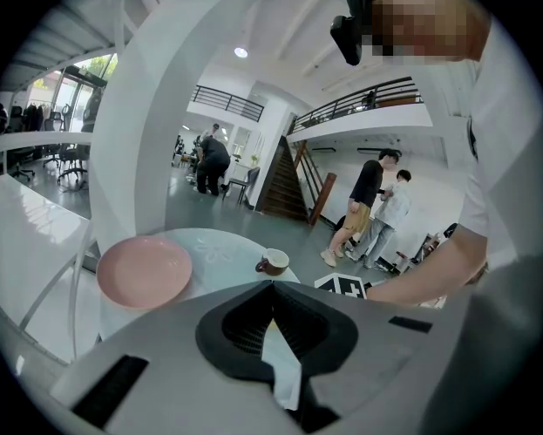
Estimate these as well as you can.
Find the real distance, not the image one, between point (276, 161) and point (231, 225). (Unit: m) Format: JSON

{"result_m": 1.39}

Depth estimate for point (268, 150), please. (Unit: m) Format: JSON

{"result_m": 2.24}

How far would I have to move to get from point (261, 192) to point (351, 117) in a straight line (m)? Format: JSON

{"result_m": 2.68}

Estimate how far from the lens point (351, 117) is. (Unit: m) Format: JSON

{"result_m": 2.25}

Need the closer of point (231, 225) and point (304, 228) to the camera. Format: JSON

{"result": "point (231, 225)"}

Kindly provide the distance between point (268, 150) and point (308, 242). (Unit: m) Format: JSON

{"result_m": 1.75}

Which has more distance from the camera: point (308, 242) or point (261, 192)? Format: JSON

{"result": "point (261, 192)"}

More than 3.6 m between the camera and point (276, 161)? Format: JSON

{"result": false}

